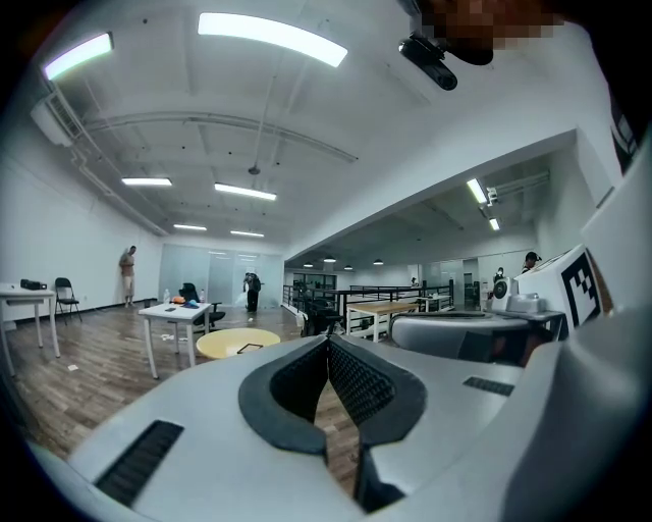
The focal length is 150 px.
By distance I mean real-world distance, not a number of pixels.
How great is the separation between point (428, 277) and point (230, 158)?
30.229 feet

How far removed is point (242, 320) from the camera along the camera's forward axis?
3.88 metres

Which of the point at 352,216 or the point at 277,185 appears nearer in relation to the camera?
the point at 352,216

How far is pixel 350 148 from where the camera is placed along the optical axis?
7.831 ft

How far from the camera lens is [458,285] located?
5.94 metres

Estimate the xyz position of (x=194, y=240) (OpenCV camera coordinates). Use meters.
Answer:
(-5.691, -0.868, 5.285)

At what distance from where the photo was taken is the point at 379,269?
24.630 ft

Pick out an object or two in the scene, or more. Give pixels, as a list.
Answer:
- small dark rectangle (248,348)

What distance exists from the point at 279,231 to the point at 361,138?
5.71 metres

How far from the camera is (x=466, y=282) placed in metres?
6.01

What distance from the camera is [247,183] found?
11.981 ft

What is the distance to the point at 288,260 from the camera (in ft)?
21.18

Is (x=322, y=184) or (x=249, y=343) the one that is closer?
(x=249, y=343)

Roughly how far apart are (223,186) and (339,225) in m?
2.40

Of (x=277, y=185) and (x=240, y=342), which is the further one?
(x=277, y=185)

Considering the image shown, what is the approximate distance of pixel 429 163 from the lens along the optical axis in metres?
1.39

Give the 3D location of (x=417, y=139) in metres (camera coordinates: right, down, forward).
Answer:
(1.124, -1.537, 1.481)

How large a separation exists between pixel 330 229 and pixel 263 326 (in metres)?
2.88
